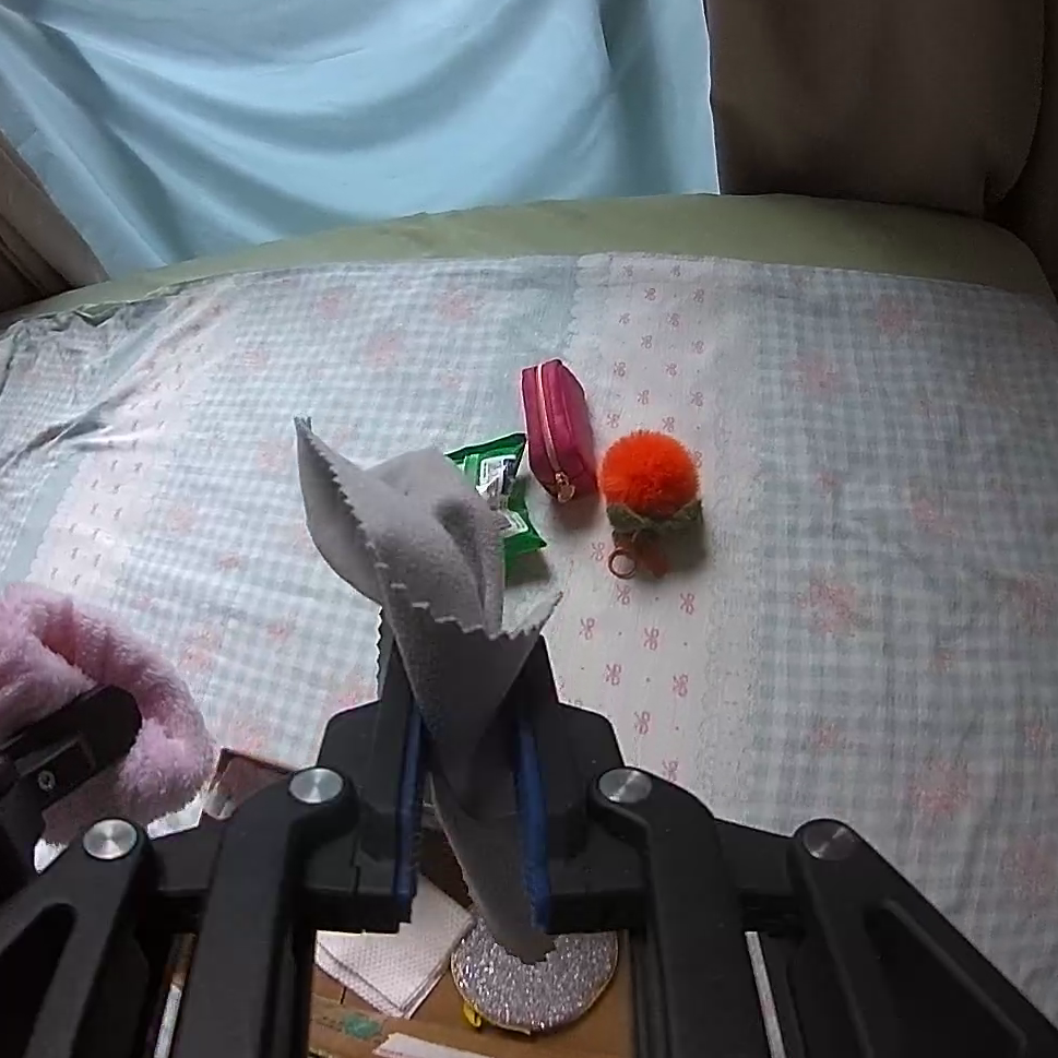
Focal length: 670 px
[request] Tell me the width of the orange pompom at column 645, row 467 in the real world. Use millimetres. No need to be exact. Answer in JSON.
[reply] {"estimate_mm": 75}
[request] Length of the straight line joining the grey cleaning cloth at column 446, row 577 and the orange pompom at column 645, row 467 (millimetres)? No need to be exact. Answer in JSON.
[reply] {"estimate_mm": 382}
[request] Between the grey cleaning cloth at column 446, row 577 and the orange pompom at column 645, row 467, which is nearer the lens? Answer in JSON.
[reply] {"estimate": "grey cleaning cloth"}
